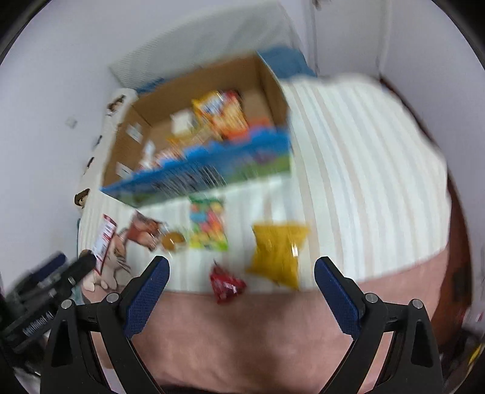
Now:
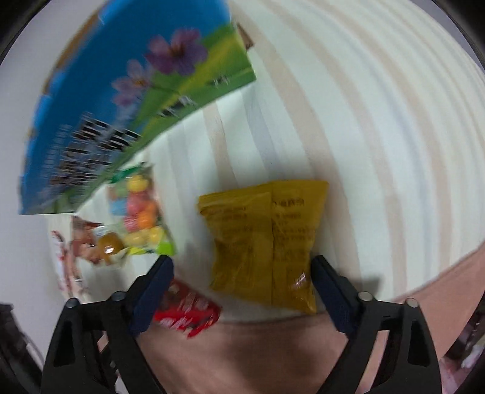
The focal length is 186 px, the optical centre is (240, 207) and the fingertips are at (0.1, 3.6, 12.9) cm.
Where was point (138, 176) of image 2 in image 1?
[219, 205]
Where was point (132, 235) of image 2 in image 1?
[202, 235]
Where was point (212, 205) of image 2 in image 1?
[260, 229]
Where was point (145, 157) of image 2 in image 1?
[222, 196]
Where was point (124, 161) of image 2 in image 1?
[204, 192]
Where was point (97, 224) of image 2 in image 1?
[160, 222]
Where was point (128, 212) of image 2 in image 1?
[205, 221]
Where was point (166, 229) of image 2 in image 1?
[225, 237]
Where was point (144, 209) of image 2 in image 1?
[216, 223]
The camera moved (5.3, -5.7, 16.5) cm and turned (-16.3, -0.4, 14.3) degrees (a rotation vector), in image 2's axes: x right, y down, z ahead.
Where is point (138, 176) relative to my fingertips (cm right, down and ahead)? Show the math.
Match in image 1: (219, 205)
Lens distortion: too large to triangulate
Depth ≈ 16.6 cm
Right of the camera ≈ -10.5 cm
Down from the camera ≈ -3.1 cm
Offset = (right, down, depth) - fingertips = (-10.5, -3.1, 16.6) - (0.1, 3.6, 12.9) = (-10.6, -6.7, 3.7) cm
Between the fingers? no
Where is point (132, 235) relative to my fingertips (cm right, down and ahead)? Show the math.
Match in image 1: (202, 235)
Lens distortion: too large to triangulate
Depth ≈ 17.1 cm
Right of the camera ≈ -11.5 cm
Down from the camera ≈ 3.0 cm
Offset = (right, down, depth) - fingertips = (-11.5, 3.0, 17.1) - (0.1, 3.6, 12.9) = (-11.6, -0.6, 4.2) cm
Between the fingers? no
